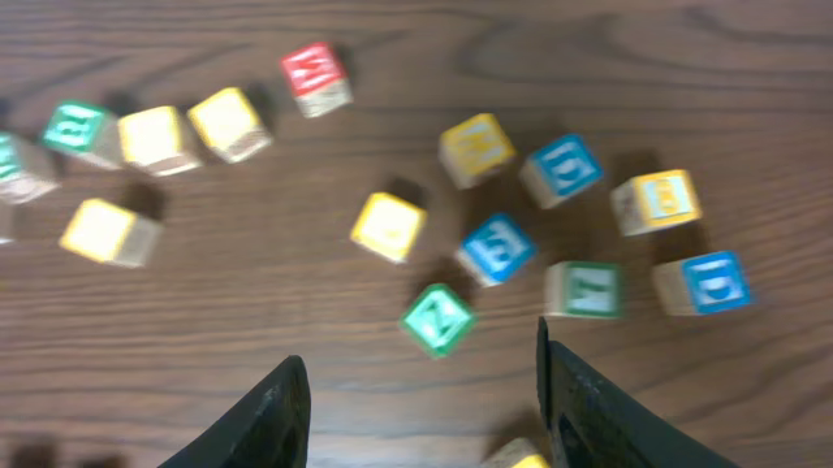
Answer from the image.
If you want to line up with the red-edged block at x=314, y=70, is it a left or a right move?
For the red-edged block at x=314, y=70, it's left.
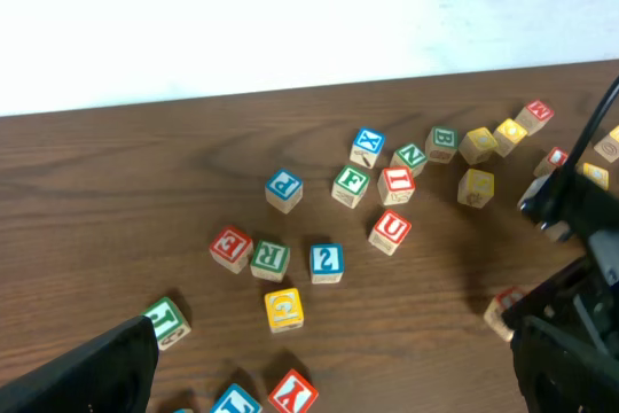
If you want to line up with the red-edged block at x=230, y=248, is it a left or a right move?
For the red-edged block at x=230, y=248, it's left.
